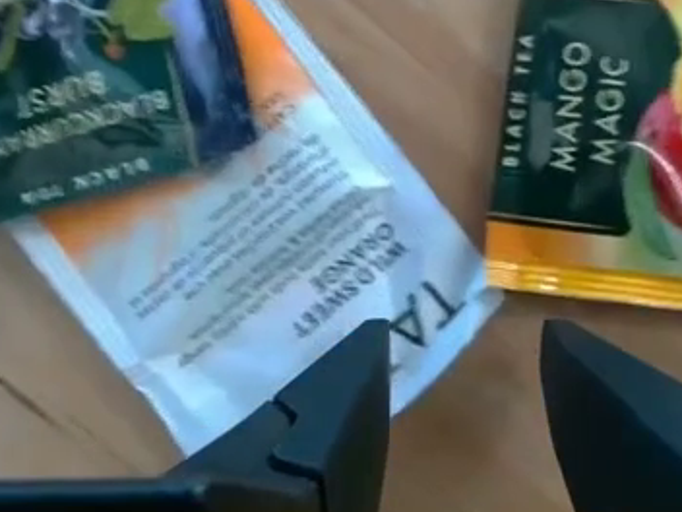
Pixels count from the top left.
Distance from camera: which is greater, the surface at (123, 334) or the surface at (557, 154)? Tell me briefly. Answer: Farther: the surface at (123, 334)
Looking at this photo, what's the depth of the surface at (376, 429)? Tell me briefly. Answer: Depth: 87 millimeters.
Depth reading at the surface at (636, 276)? Tell me briefly. Answer: The surface at (636, 276) sits about 106 millimeters away.
What's the spatial distance between the surface at (450, 26) and the surface at (376, 429)? Tell me briefly. Answer: I get 74 millimeters.
Is the surface at (93, 125) less than 200 millimeters away from where the picture was taken? Answer: yes
Could you estimate how far the surface at (450, 26) is from the camera? Tell me briefly. Answer: The depth is 115 millimeters.
The surface at (159, 371) is how far from the camera? Tell me briefly. Answer: Roughly 128 millimeters.
What's the straight distance from the surface at (123, 334) over to the surface at (159, 371)? Tell me briefly. Answer: 10 millimeters
